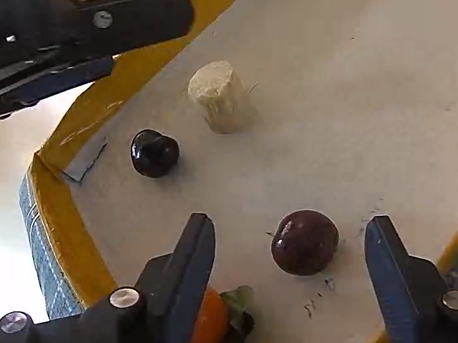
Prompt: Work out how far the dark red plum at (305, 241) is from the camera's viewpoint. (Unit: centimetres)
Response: 15.3

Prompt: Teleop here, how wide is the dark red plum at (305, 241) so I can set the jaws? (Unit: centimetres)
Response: 2.7

